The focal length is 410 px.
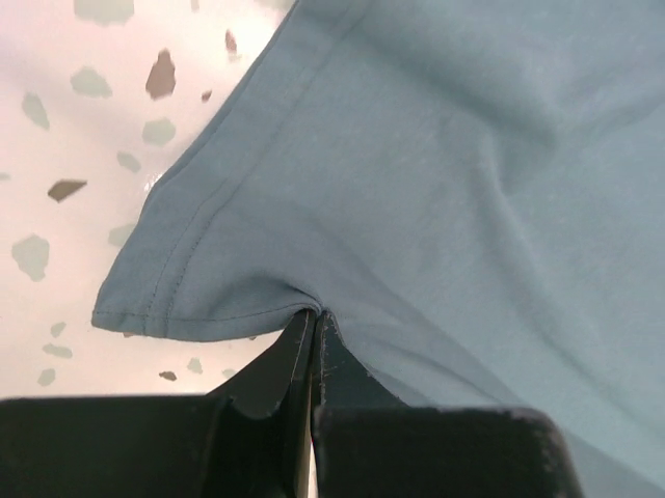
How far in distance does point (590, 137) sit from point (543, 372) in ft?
0.43

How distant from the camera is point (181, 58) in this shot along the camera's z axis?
177 mm

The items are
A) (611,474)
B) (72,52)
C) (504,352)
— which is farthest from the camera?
(611,474)

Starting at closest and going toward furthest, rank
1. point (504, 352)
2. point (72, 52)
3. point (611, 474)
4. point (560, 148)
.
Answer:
point (72, 52) → point (560, 148) → point (504, 352) → point (611, 474)

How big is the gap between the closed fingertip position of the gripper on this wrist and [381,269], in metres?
0.07

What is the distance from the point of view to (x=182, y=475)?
30mm

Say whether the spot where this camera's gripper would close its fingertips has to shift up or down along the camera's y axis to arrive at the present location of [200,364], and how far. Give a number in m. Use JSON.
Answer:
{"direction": "down", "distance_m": 0.035}

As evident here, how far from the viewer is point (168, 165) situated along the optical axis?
187 millimetres

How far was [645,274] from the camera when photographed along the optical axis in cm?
22.2

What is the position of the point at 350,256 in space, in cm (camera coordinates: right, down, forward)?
(0.6, 0.2, 20.3)

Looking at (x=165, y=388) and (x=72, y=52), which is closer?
(x=72, y=52)

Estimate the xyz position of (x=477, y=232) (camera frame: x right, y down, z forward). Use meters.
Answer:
(0.070, -0.010, 0.204)

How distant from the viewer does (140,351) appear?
0.21 metres

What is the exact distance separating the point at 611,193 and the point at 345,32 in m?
0.16

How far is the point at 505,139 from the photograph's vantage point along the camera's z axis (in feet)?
0.64

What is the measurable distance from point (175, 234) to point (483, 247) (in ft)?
0.50

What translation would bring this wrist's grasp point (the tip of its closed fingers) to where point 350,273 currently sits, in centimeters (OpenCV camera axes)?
(1.4, -1.4, 5.6)

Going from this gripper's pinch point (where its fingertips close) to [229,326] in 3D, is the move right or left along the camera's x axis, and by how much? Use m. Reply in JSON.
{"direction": "left", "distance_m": 0.047}

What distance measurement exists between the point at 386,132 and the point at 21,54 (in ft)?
0.53

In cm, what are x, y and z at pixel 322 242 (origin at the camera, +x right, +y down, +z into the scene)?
(-0.8, -0.5, 20.0)

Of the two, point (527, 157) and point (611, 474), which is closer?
point (527, 157)

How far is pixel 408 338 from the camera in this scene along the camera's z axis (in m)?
0.21

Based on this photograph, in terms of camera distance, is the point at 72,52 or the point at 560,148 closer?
the point at 72,52

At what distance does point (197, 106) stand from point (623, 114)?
0.676 feet

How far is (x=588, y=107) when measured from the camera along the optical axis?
0.641ft

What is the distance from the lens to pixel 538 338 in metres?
0.22

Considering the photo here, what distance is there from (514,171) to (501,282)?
0.06 metres
